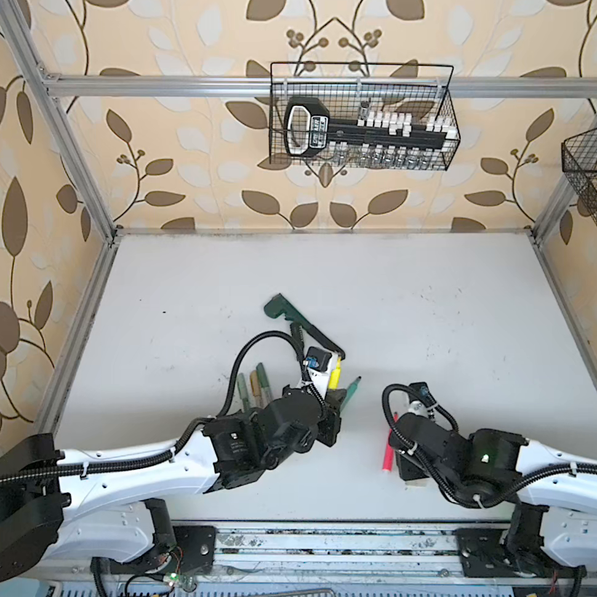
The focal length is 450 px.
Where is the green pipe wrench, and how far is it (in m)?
(279, 306), 1.055 m
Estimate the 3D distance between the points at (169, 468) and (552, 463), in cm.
44.4
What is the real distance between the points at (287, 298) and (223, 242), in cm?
26.7
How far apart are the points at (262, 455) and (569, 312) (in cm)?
90.0
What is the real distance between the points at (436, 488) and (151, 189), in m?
0.933
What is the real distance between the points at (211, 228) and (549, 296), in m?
0.883
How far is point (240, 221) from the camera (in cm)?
123.9
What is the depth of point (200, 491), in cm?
55.1
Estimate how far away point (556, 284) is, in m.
1.171
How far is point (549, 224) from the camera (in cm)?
120.6
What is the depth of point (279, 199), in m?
1.194
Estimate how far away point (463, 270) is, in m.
1.145
